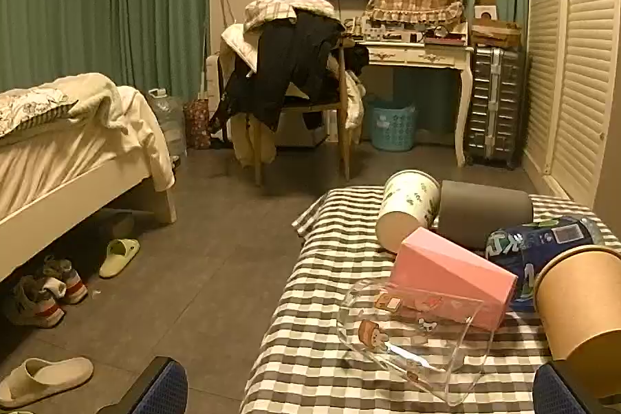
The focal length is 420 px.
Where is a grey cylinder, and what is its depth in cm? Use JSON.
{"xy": [471, 210], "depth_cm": 42.8}
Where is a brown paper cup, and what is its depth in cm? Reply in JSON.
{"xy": [586, 300], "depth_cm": 25.5}
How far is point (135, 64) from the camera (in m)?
3.00
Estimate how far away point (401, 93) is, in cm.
261.8
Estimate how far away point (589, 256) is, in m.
0.29
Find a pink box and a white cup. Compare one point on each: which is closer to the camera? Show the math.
Pink box: at (429, 263), depth ≈ 33.3 cm
White cup: at (410, 201), depth ≈ 43.5 cm
Depths: 33.3 < 43.5
Closer to the camera: pink box
